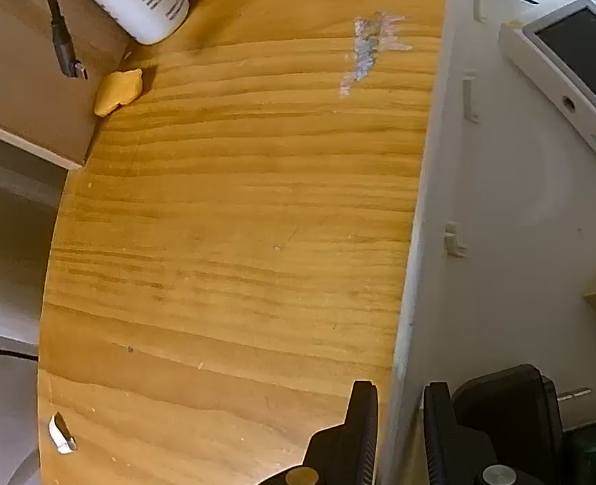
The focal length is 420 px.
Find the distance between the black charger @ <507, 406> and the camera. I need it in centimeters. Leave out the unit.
11.5

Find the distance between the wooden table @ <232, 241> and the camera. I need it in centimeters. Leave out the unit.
19.2

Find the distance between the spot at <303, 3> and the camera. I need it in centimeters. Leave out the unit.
21.0

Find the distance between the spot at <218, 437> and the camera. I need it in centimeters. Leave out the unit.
17.8

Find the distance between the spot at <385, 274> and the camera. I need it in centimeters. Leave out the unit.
16.6

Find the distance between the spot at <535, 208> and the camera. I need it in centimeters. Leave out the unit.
14.7

